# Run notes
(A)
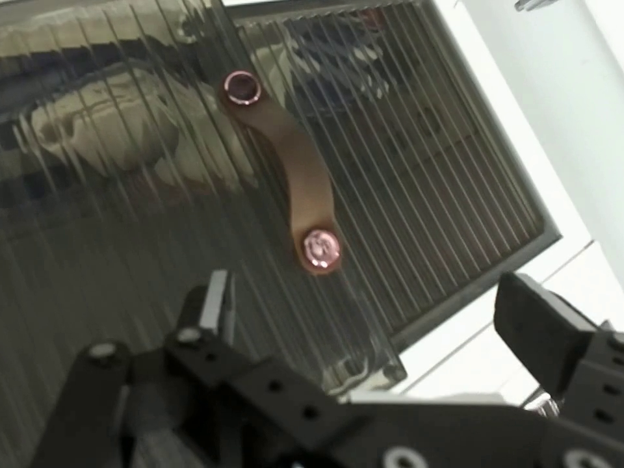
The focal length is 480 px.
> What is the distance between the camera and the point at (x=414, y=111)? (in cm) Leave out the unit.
31.9
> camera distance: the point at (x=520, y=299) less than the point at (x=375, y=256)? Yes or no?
Yes.
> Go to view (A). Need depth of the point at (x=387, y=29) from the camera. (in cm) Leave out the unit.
32.6
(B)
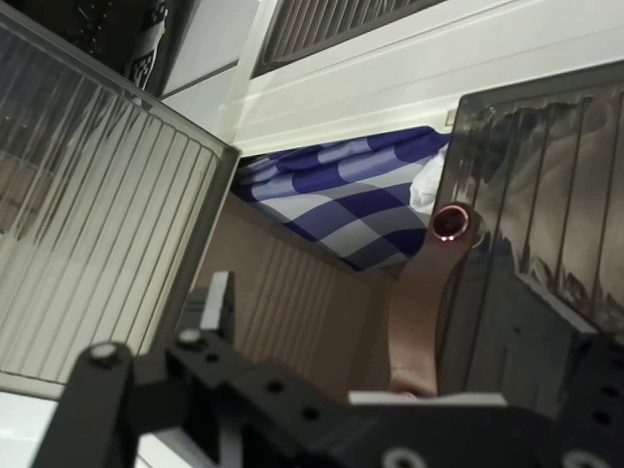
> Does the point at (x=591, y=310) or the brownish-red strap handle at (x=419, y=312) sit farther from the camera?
brownish-red strap handle at (x=419, y=312)
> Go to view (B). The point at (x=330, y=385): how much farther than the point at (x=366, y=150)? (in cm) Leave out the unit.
18.9
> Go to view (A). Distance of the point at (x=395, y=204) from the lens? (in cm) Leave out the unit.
29.2
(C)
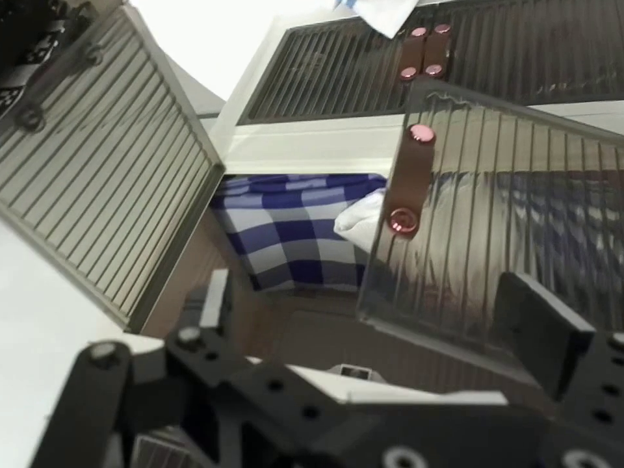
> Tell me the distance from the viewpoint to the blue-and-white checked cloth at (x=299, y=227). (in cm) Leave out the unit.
53.8
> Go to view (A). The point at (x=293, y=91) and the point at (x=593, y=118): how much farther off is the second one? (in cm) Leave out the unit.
89.3
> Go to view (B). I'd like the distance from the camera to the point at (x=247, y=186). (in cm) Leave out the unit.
38.4
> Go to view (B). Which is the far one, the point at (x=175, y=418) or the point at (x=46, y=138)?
point at (x=46, y=138)
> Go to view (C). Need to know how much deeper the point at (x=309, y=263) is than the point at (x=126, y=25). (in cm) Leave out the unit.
22.3
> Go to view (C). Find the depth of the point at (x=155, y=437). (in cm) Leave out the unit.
31.8
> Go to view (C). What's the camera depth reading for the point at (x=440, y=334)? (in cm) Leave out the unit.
31.9
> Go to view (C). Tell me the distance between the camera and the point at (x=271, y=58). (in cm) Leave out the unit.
59.9
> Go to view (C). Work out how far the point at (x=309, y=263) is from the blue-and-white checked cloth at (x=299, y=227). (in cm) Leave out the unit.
7.6
